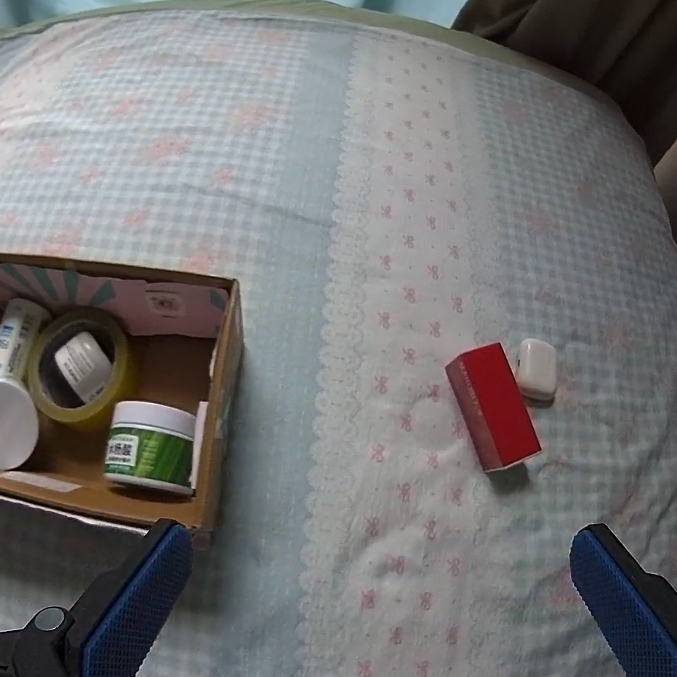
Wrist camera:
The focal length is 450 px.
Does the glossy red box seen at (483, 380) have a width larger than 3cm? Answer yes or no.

yes

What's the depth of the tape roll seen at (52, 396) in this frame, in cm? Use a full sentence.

From the viewpoint of this photo, the tape roll seen at (52, 396) is 29.1cm away.

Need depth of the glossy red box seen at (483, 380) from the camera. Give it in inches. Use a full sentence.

The distance from the camera to the glossy red box seen at (483, 380) is 14.8in.

